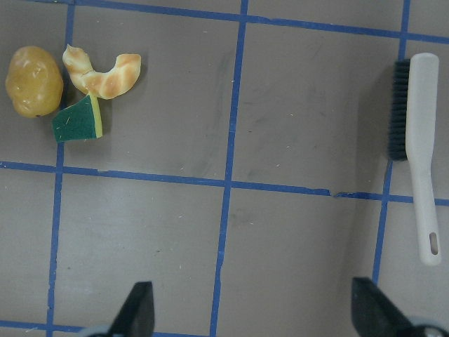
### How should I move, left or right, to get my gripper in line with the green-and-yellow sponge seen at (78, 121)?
Left, I think.

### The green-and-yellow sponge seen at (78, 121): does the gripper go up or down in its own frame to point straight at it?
Move up.

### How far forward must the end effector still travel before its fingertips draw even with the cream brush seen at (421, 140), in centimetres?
Estimated 28.5 centimetres.

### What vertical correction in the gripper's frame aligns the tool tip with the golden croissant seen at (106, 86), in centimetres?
Move the gripper 14.0 centimetres up.

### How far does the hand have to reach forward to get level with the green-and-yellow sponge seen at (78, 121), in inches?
11.2 inches forward.

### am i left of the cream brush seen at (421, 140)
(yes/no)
yes

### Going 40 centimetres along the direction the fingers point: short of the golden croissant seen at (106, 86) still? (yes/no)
no

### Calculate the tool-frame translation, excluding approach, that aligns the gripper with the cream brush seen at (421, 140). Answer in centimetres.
It's 24.7 centimetres to the right and 6.7 centimetres up in the gripper's frame.

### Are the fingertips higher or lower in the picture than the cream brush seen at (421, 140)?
The fingertips are lower in the picture.

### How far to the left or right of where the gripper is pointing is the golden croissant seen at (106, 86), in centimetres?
17.5 centimetres to the left or so.

